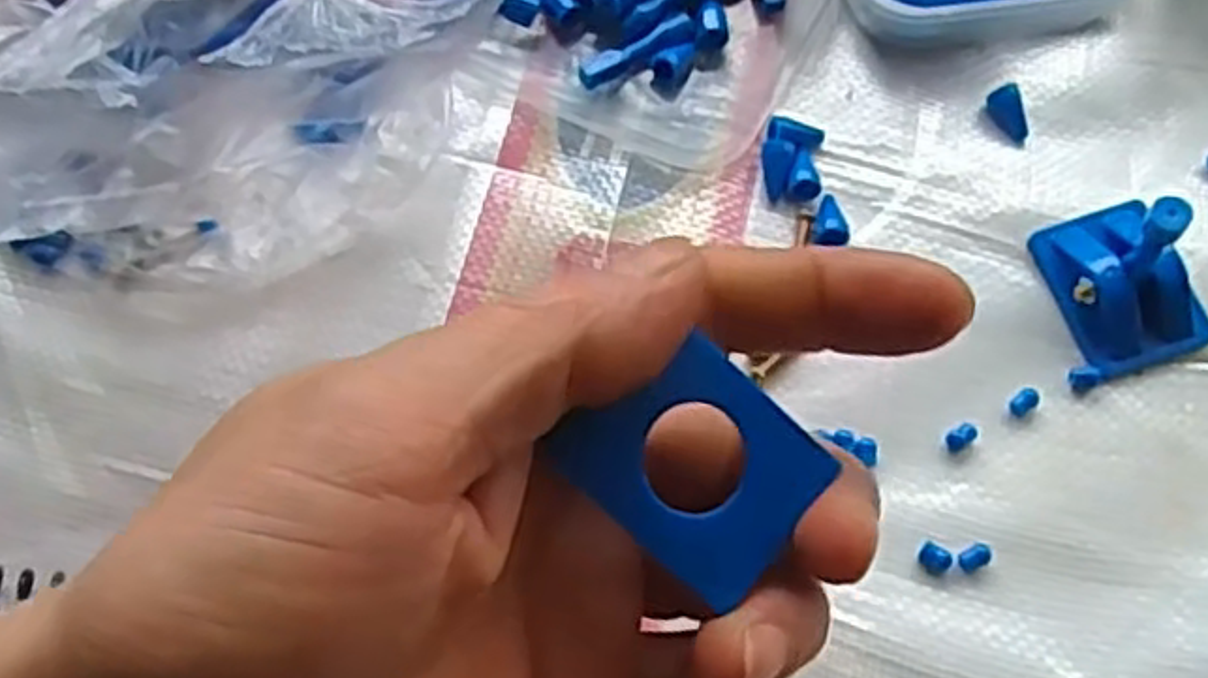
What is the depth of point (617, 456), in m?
0.189
